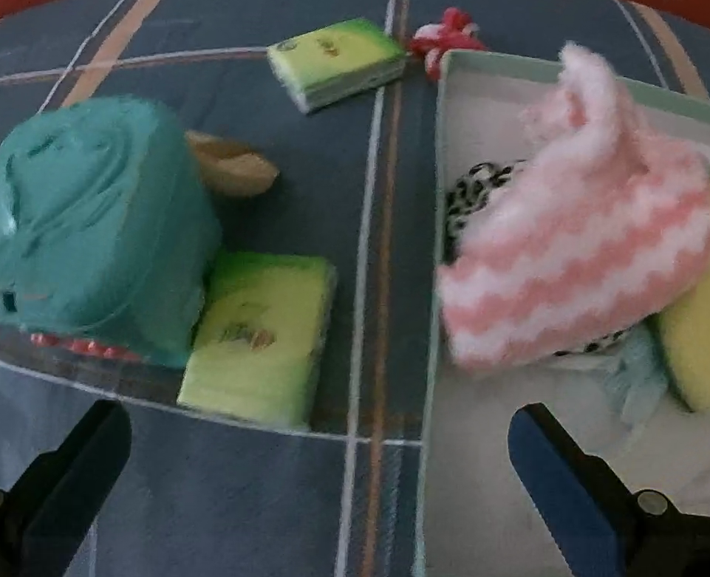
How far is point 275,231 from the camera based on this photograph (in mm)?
199

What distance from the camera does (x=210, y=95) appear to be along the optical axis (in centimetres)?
23.8

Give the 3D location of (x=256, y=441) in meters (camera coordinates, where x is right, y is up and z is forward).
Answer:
(-0.036, -0.058, 0.163)

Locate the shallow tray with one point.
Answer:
[437,223]

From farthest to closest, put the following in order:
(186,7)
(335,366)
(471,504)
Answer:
(186,7)
(335,366)
(471,504)

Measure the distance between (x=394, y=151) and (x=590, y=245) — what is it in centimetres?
11.9

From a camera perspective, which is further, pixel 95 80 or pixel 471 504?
pixel 95 80

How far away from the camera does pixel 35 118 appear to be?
12.8 cm

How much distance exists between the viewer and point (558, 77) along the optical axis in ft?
0.674

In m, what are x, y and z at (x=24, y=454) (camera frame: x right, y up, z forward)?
(-0.149, -0.079, 0.158)

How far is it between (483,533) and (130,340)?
0.140 m

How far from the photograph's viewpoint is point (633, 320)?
0.125m

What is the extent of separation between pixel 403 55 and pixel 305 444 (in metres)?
0.199

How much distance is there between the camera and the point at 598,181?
0.125 meters

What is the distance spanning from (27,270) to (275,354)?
3.41 inches

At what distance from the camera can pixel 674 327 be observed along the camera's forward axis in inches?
5.30

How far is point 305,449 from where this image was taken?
162 millimetres

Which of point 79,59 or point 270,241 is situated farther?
point 79,59
